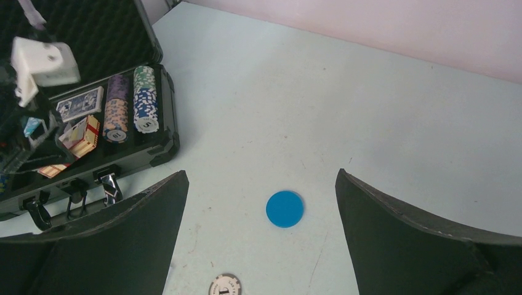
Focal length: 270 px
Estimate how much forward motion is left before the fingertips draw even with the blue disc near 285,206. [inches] Approximately 3 in.
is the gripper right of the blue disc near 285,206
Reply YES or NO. NO.
